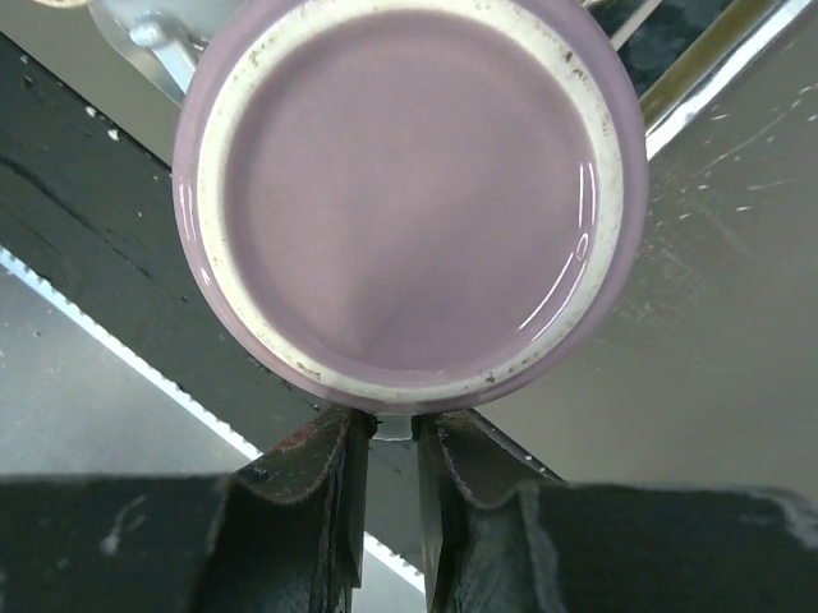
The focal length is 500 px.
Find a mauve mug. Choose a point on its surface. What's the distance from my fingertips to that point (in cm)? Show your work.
Where the fingertips would meet: pixel (396, 378), depth ≈ 14.9 cm
Mauve mug: pixel (410, 178), depth ≈ 8.9 cm
Forward = object depth - fingertip depth = 8.9 - 14.9 = -6.0 cm
Right of the fingertips ≈ 0.4 cm
Down from the fingertips ≈ -4.4 cm
Total distance = √(forward² + right² + down²) = √((-6.0)² + 0.4² + (-4.4)²) = 7.5 cm
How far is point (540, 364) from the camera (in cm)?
9.5
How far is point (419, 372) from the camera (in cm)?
9.5
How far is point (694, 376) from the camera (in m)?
0.24
